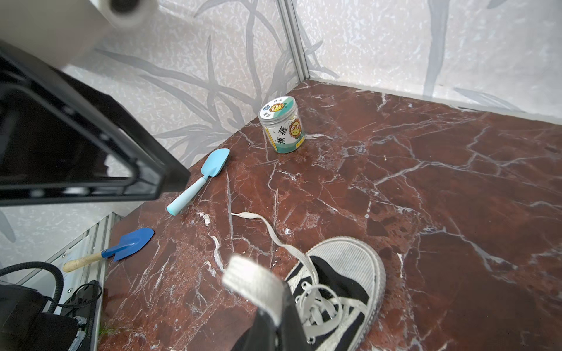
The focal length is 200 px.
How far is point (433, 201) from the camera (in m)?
0.265
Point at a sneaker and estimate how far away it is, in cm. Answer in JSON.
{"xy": [336, 279], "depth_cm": 21.6}
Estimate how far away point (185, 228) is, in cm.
41.9
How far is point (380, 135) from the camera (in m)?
0.375
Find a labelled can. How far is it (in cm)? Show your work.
Location: (282, 123)
Edges: (272, 100), (295, 149)
Size in the image = sqrt((295 - 272)**2 + (149 - 100)**2) = 54 px
True size ~ 11.2 cm
Depth = focal length * true size / size in the image = 200 * 11.2 / 54 = 41.5 cm
